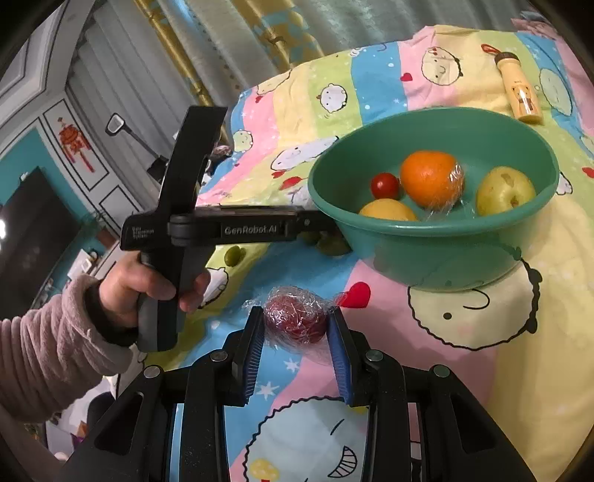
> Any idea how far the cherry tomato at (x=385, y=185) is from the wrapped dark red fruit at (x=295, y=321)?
About 6.9 inches.
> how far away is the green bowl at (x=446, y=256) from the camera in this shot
About 3.8 inches.
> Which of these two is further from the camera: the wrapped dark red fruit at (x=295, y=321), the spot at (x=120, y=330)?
The spot at (x=120, y=330).
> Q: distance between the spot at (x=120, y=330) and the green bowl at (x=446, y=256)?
About 9.8 inches.
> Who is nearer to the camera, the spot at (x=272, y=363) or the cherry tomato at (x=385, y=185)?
The spot at (x=272, y=363).
